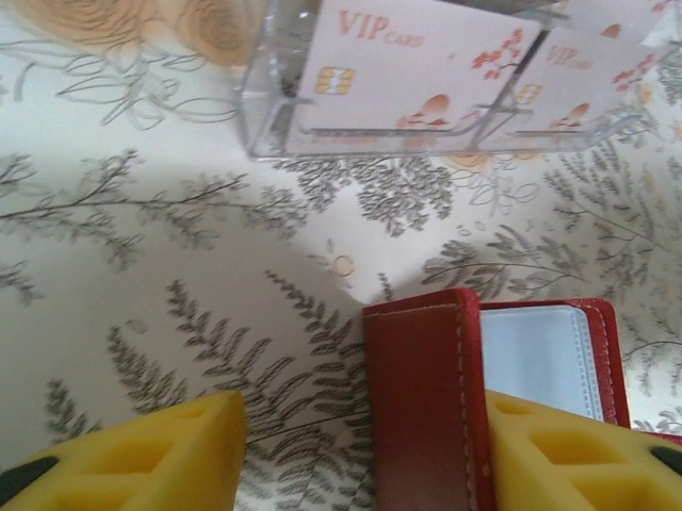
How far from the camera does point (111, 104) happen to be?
119 millimetres

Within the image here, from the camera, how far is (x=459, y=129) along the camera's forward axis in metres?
0.169

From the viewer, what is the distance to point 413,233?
165mm

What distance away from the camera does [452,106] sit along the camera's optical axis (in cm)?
15.7

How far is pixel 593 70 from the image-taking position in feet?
0.580

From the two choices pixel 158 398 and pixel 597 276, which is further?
pixel 597 276

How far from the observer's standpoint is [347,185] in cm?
15.4

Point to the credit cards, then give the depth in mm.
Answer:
(394, 75), 133 mm

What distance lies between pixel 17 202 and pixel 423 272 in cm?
13.1

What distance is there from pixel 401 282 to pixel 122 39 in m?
0.121

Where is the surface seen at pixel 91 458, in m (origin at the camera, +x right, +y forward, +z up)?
(-0.039, 0.063, -0.031)

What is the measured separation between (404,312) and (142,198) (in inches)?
3.21

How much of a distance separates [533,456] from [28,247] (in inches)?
4.80

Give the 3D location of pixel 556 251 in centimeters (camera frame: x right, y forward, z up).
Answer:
(10.6, 20.7, 0.2)

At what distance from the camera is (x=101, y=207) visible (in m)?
0.114

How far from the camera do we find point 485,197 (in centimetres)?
18.8

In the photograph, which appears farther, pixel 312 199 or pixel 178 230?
pixel 312 199

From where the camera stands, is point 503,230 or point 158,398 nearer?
point 158,398
